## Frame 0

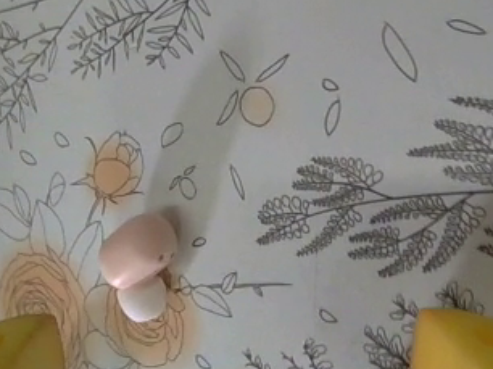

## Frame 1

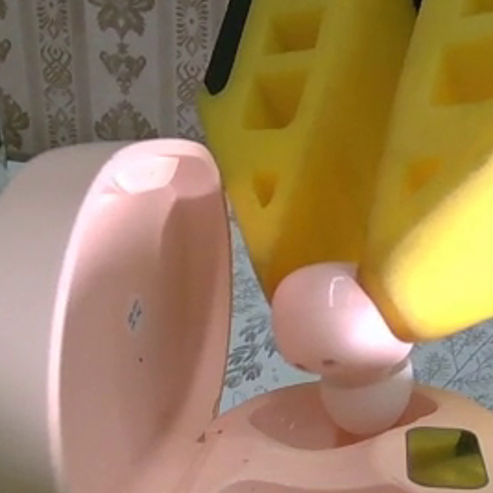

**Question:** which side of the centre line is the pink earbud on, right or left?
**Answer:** right

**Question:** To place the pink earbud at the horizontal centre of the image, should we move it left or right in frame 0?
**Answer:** right

